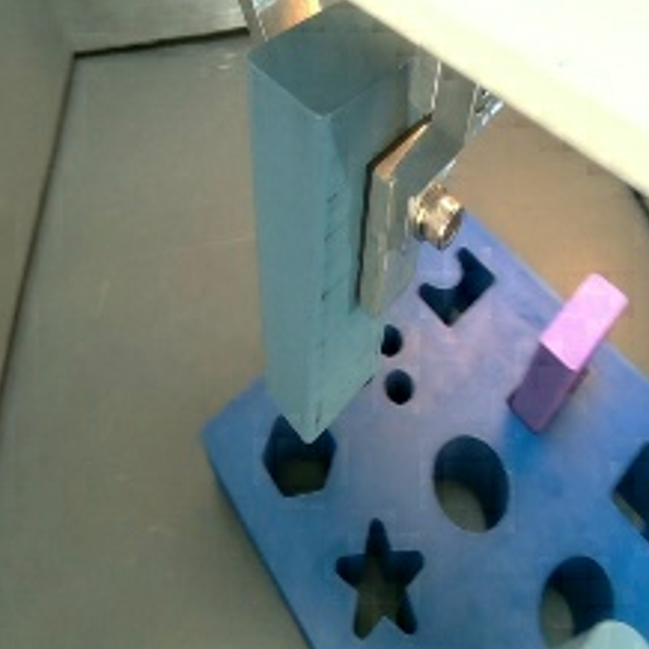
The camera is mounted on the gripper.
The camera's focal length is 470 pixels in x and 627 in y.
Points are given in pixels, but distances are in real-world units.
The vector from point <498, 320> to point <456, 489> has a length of 8.8 centimeters.
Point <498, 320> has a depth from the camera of 30.7 centimeters.
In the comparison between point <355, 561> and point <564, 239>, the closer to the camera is point <355, 561>.
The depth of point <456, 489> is 30.2 centimeters.
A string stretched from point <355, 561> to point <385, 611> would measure 4.5 centimeters.
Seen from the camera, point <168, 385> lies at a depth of 34.6 centimeters.
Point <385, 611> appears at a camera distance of 27.1 centimeters.
